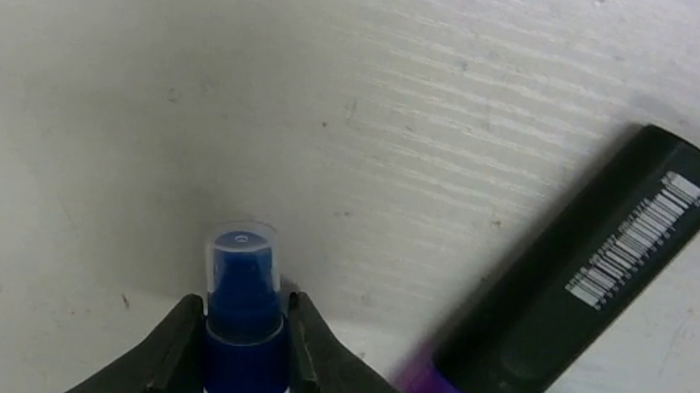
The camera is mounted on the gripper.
What's the physical length of the barcode label located at <650, 222>? I need it in cm.
3.2
Give me the depth of the barcode label located at <650, 222>. I need it in cm.
11.7
